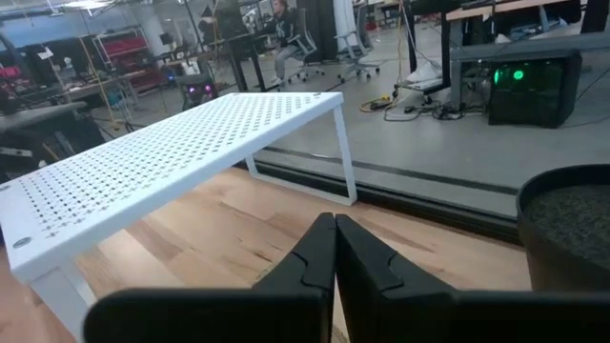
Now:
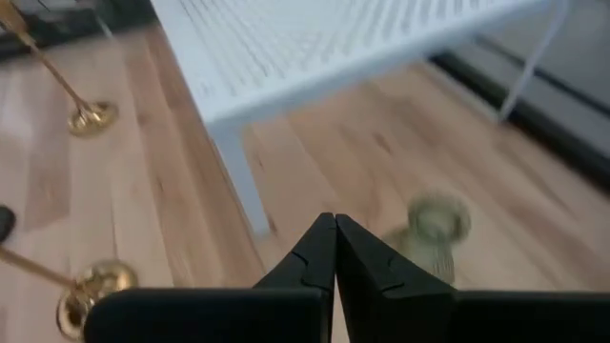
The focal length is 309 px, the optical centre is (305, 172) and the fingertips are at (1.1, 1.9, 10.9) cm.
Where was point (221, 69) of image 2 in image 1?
[44, 221]
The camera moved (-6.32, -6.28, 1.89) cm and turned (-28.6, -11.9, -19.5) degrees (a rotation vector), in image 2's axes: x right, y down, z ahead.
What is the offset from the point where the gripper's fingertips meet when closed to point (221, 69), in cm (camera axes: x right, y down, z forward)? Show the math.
In image 1: (44, 221)
Lens distortion: small
With the camera's turn undone = (44, 221) rotated by (28.6, 11.9, 19.5) degrees = (142, -11)
Shift in y = -11 - 69 = -80 px
Pixels from centre = -11 - 172 = -183 px
Depth = (focal length · move down - pixels from centre · move ahead) / shift = (309 · (-6.28) - (-183) · 1.89) / (-80) = (-1940.52 - (-345.87)) / (-80) = -1594.65 / (-80) = 19.9 cm
Right of the camera = (x - centre x) · depth / focal length = (221 - 305) · 19.9 / 309 = -5.4 cm
Down from the camera = (y - centre y) · depth / focal length = (69 - 172) · 19.9 / 309 = -6.6 cm
Offset = (right, down, depth) - fingertips = (-5.4, -6.6, 19.9) - (1.1, 1.9, 10.9) = (-6.5, -8.5, 9.0) cm
Between the fingers? no
